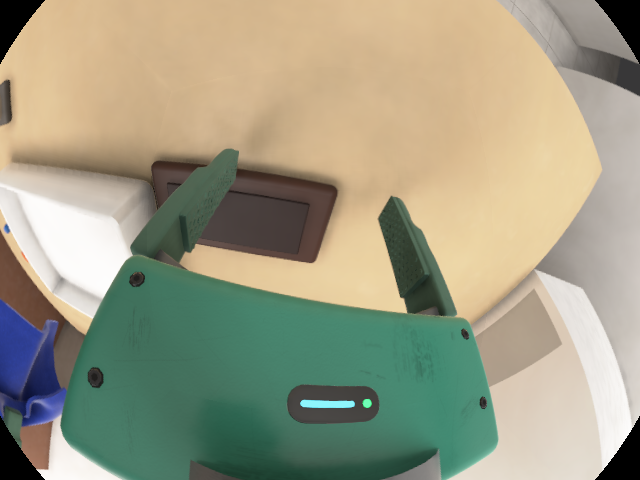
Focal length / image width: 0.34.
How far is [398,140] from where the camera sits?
0.473 ft

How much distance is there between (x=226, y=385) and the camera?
3.1cm

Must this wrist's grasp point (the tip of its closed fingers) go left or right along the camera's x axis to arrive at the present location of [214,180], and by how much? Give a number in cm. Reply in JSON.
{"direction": "left", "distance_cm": 4.7}

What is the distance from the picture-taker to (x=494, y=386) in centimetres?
26.3

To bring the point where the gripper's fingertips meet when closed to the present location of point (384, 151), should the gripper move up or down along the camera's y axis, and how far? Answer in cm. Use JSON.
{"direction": "up", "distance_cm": 3.0}

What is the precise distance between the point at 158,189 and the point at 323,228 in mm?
148

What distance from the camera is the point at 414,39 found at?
0.092 metres

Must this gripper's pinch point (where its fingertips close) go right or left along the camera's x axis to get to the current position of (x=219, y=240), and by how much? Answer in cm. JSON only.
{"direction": "left", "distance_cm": 8.7}

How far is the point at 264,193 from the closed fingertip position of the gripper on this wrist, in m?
0.041

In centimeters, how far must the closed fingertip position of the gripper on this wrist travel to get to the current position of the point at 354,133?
4.8

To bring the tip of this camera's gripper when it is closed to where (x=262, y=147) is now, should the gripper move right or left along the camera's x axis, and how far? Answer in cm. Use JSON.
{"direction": "left", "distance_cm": 3.8}

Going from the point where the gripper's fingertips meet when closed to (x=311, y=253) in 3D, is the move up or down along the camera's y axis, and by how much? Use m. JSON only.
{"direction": "down", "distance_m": 0.048}

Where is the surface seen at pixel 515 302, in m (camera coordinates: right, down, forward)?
(0.370, 0.118, 0.288)

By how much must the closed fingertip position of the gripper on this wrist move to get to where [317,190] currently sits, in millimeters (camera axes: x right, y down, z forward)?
(2, -1, 17)

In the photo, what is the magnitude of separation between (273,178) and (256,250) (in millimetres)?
74

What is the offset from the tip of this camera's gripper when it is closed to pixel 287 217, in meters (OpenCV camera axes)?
(-0.022, 0.018, 0.028)

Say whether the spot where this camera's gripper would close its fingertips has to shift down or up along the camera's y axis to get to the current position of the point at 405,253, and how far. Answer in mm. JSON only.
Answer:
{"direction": "down", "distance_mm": 43}

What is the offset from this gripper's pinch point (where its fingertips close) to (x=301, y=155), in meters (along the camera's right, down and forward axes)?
(-0.010, -0.026, 0.011)

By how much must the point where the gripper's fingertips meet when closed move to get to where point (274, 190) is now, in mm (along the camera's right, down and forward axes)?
(-30, -1, 15)

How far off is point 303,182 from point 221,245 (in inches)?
3.92
